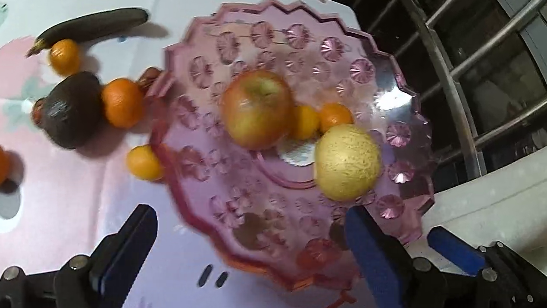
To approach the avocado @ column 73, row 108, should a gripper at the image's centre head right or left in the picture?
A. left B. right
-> A.
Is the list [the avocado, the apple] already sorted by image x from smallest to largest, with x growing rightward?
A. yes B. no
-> A.
